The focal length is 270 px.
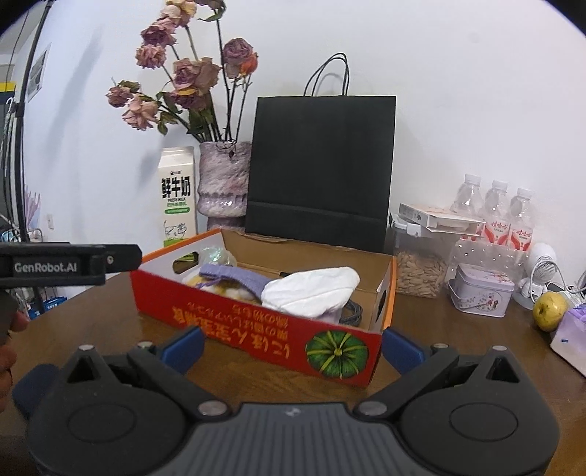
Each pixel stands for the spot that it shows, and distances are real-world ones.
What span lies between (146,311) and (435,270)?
1.490 feet

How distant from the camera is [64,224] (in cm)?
97.4

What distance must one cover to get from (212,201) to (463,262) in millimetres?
489

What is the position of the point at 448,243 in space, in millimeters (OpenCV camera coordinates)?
(252, -33, 395)

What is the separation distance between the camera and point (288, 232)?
0.48 meters

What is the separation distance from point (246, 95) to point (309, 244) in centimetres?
38.4

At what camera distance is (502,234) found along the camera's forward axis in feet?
1.32

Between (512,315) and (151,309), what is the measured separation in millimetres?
593

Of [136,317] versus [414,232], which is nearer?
[136,317]

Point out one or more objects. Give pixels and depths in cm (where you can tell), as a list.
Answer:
- purple knit cloth (234, 276): 30.7 cm
- red cardboard box (256, 337): 26.7 cm
- tin (480, 289): 36.9 cm
- seed jar (418, 271): 42.5 cm
- small fan (538, 271)
- yellow-green fruit (549, 308)

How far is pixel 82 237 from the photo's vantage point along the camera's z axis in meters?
0.93

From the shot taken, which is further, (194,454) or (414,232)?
(414,232)

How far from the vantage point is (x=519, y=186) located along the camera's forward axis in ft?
1.30

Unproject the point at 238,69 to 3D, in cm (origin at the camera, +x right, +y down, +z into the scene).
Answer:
(-9.1, -31.6, 35.2)

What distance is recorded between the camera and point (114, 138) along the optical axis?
0.70m

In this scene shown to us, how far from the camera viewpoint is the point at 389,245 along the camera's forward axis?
44.3 cm

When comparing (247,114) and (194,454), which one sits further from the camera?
(247,114)

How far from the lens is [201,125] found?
1.543 ft
